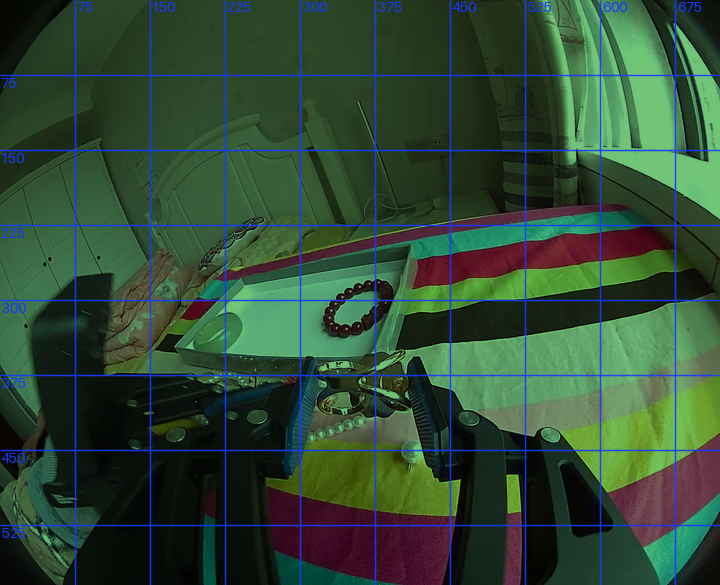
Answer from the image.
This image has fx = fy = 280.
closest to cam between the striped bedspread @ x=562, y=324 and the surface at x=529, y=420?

surface at x=529, y=420

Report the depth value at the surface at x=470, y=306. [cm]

23.5

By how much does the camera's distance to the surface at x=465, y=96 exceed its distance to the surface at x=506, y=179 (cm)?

10.1

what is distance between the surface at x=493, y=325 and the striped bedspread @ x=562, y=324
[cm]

5.9

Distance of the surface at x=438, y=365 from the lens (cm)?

19.5

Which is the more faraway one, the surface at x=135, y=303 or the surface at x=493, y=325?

surface at x=135, y=303

